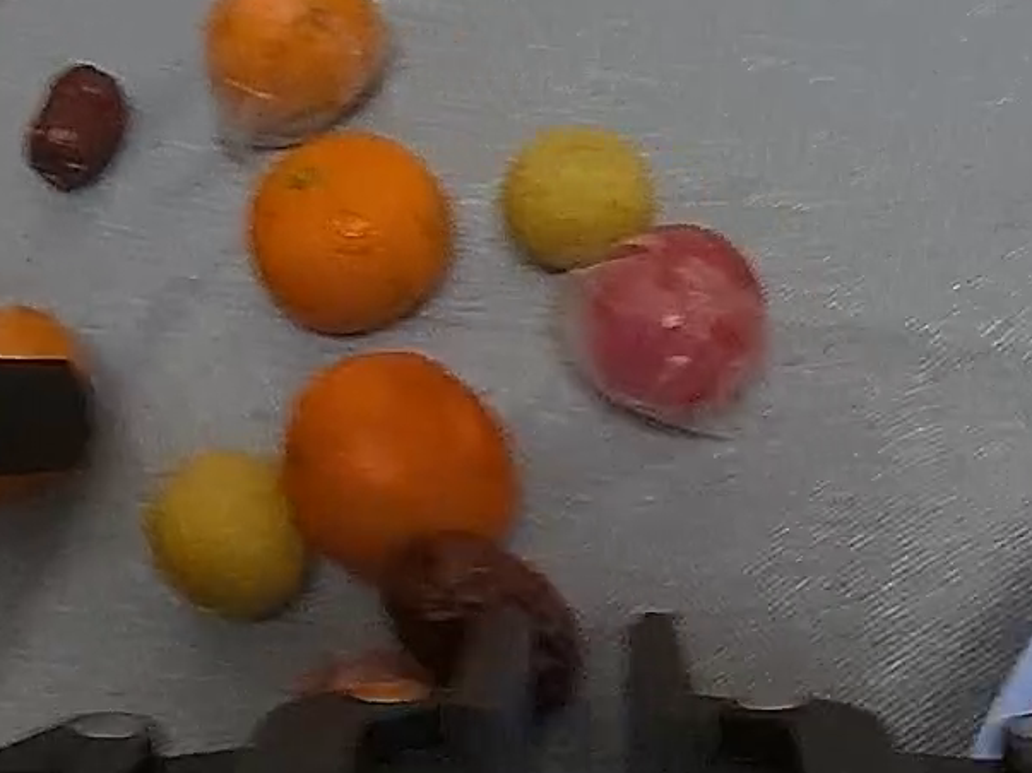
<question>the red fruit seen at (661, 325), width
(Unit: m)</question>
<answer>Around 0.031 m.</answer>
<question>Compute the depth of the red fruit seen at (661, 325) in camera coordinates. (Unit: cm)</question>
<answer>Around 19.8 cm.</answer>
